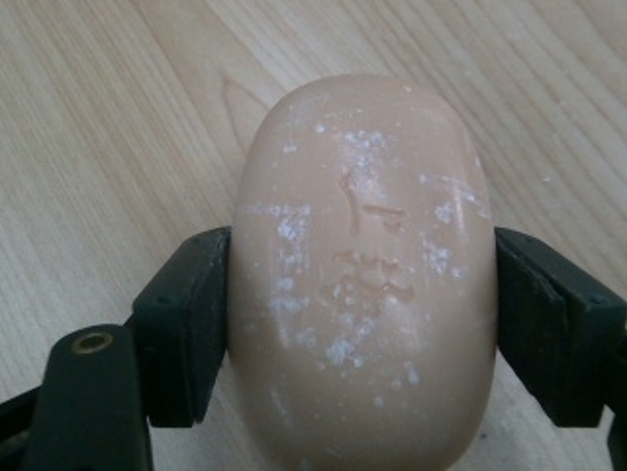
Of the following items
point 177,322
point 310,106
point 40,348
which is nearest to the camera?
point 177,322

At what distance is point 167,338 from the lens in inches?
2.59

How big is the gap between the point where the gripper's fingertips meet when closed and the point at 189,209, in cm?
5.1

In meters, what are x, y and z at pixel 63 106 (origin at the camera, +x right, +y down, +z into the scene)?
(-0.078, -0.040, 0.134)

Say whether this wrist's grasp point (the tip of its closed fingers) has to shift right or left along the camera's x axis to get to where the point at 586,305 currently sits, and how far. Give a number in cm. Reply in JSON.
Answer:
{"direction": "right", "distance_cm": 3.0}

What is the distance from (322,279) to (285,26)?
10.0 centimetres

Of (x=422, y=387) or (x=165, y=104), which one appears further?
(x=165, y=104)

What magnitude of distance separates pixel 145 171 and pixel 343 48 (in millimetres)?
73

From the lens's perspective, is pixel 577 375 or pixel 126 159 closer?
pixel 577 375

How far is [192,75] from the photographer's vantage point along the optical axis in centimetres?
13.5

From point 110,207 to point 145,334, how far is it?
0.233ft

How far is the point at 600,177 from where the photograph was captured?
122mm

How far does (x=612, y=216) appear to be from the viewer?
0.119m

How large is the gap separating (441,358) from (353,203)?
1.24 inches

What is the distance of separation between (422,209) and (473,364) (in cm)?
3.0

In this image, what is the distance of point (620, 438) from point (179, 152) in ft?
0.401

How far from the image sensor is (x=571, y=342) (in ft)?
0.218

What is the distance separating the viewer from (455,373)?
0.244 ft

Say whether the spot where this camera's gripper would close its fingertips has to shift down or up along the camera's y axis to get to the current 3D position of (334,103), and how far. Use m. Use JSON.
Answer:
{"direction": "up", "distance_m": 0.034}

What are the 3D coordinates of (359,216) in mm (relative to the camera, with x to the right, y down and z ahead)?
(8, -3, 78)

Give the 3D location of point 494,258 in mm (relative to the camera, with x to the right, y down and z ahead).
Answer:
(36, 5, 84)

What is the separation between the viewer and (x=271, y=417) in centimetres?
7.6

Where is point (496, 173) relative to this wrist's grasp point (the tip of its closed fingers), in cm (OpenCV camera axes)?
(4.2, -2.5, 1.2)

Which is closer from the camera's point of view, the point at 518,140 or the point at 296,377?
the point at 296,377

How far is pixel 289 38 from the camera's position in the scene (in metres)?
0.138

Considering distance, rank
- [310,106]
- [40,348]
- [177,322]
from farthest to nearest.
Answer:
1. [40,348]
2. [310,106]
3. [177,322]

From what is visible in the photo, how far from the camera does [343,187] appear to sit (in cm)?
7.9
